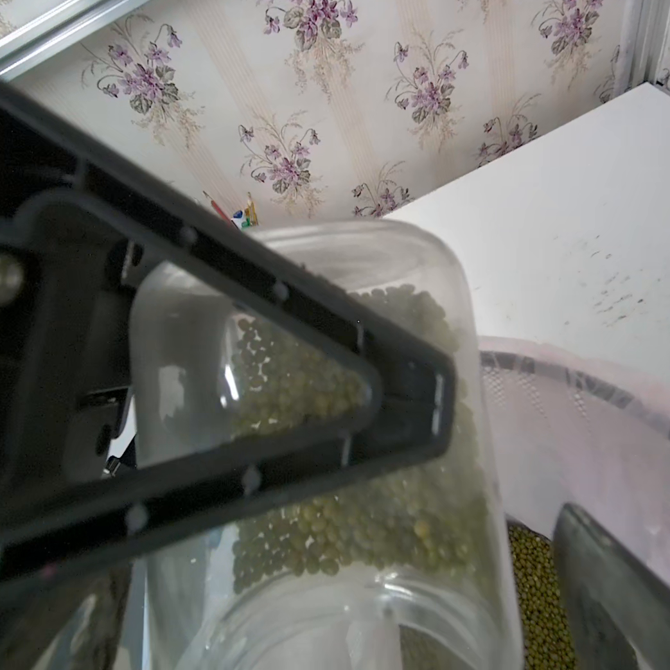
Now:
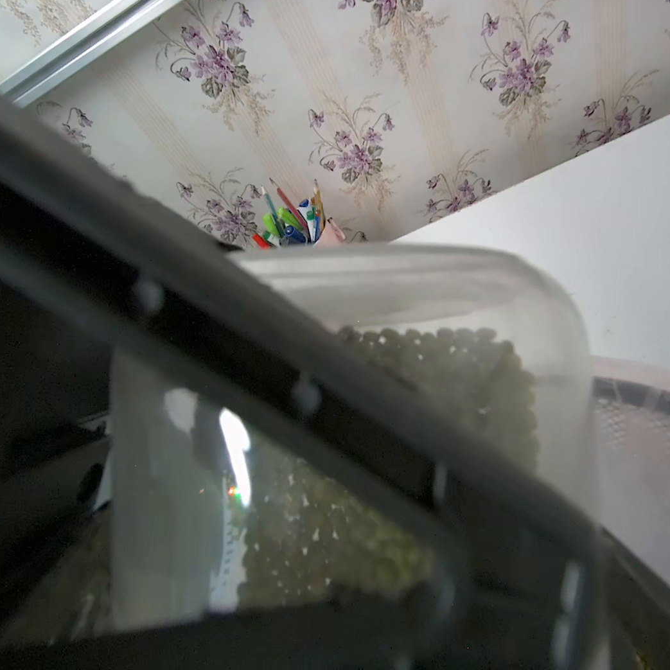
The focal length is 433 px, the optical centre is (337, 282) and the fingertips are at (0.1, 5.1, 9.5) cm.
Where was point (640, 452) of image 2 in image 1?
[516, 404]
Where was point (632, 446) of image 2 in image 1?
[510, 400]
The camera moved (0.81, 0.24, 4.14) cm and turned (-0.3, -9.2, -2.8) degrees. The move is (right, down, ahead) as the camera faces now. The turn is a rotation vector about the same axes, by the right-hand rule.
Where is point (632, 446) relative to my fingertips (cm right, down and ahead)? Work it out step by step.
Same point in image 1: (510, 400)
Lens distortion: small
With the camera's turn undone = (510, 400) rotated by (0.3, 9.2, 2.8) degrees = (590, 418)
Parallax in x = 590 - 632 = -42 px
Pixels from centre = 590 - 337 = 253 px
Depth = (focal length * move right - pixels from centre * move ahead) / parallax = (433 * 0.81 - 253 * 4.14) / (-42) = (350.73 - 1047.42) / (-42) = -696.69 / (-42) = 16.6 cm
Right of the camera ~ 11.3 cm
Down from the camera ~ 5.9 cm
Offset = (right, down, depth) - fingertips = (11.3, 5.9, 16.6) - (0.1, 5.1, 9.5) = (11.2, 0.8, 7.1) cm
Would closing now pinch that exact spot? no
